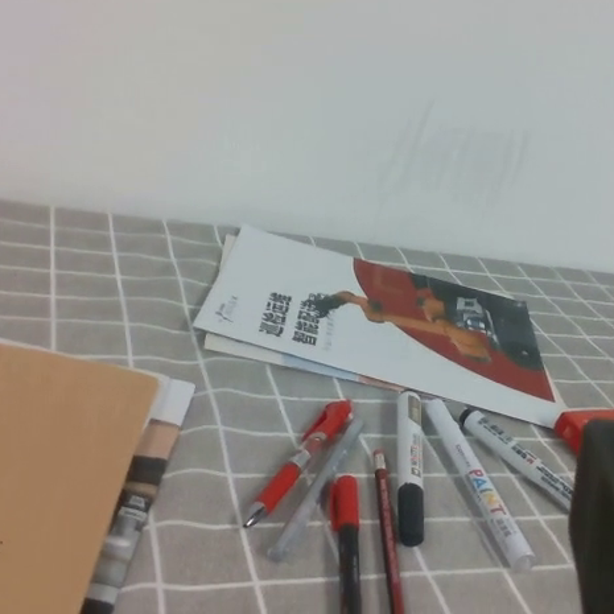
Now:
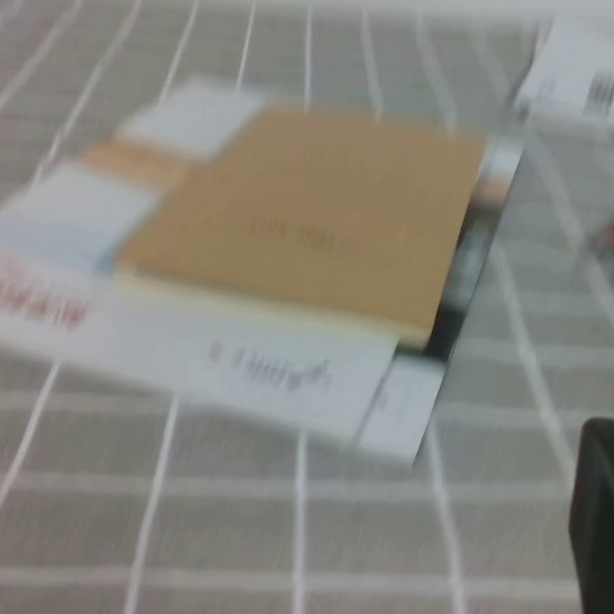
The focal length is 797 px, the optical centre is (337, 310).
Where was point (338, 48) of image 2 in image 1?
[18, 255]
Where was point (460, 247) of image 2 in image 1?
[113, 524]
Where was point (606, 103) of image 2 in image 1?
[277, 333]
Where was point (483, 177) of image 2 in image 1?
[150, 429]
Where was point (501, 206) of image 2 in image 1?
[163, 466]
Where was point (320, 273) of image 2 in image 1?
out of view
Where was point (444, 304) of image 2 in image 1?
[85, 605]
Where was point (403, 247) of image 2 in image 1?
[48, 537]
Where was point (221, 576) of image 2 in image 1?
out of view
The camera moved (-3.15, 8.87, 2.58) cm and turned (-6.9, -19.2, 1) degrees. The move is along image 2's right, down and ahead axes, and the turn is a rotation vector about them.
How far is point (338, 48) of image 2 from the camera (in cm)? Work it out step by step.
In image 1: (18, 255)
Lens distortion: small
With the camera's turn undone = (18, 255) rotated by (6.9, 19.2, -1) degrees = (297, 167)
Parallax in y = 167 - 48 = 119 px
Pixels from centre = 167 - 310 = -143 px
Depth = (focal length * move down - pixels from centre * move ahead) / parallax = (797 * 8.87 - (-143) * 2.58) / 119 = (7069.39 - (-368.94)) / 119 = 7438.33 / 119 = 62.5 cm
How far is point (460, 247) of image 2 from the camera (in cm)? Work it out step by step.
In image 1: (113, 524)
Lens distortion: small
With the camera's turn undone = (113, 524) rotated by (6.9, 19.2, -1) degrees = (391, 419)
Parallax in y = 419 - 247 = 172 px
Pixels from centre = 419 - 310 = 109 px
Depth = (focal length * move down - pixels from centre * move ahead) / parallax = (797 * 8.87 - 109 * 2.58) / 172 = (7069.39 - 281.22) / 172 = 6788.17 / 172 = 39.5 cm
